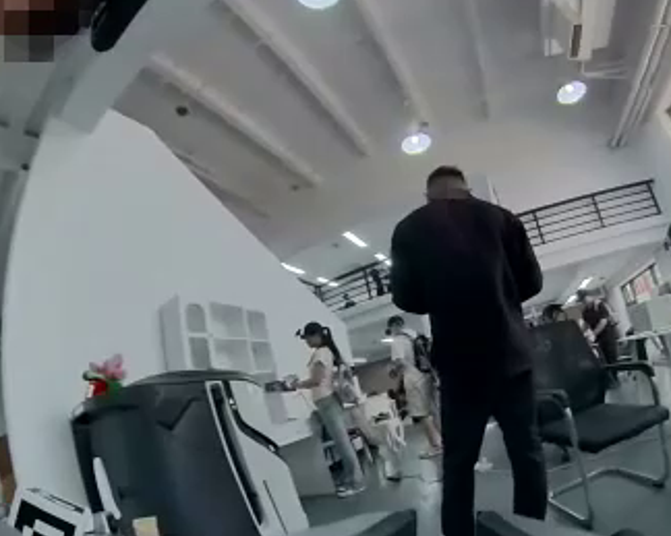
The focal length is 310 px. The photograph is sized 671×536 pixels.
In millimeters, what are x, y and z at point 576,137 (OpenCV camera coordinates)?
(4336, -2878, 4941)

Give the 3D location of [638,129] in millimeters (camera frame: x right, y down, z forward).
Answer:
(5167, -3083, 4075)

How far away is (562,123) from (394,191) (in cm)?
367.2

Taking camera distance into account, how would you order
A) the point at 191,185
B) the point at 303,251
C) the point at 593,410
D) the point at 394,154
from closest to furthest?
1. the point at 593,410
2. the point at 191,185
3. the point at 394,154
4. the point at 303,251

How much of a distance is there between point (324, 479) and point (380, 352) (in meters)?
4.176

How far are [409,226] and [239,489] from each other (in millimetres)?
1140

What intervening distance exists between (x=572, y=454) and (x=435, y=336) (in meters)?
1.668

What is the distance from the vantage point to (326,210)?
7376 mm

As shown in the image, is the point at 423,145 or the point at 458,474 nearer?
the point at 458,474

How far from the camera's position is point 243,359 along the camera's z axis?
9.329 feet

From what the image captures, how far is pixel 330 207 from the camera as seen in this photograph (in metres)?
7.330

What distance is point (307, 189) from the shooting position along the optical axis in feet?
25.357

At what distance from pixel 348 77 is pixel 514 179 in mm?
3482

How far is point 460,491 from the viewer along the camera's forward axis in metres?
0.923

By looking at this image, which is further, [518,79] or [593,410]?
[518,79]

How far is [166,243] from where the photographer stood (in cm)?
283.4

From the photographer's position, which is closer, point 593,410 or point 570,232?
point 593,410

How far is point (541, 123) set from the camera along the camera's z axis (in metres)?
5.335

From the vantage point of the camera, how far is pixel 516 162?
17.943 feet

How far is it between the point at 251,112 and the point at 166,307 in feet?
14.771

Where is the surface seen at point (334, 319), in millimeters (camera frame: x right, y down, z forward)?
(-31, 761, 4775)

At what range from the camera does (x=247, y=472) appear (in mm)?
1045

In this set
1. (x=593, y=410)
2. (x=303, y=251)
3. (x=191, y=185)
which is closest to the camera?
(x=593, y=410)
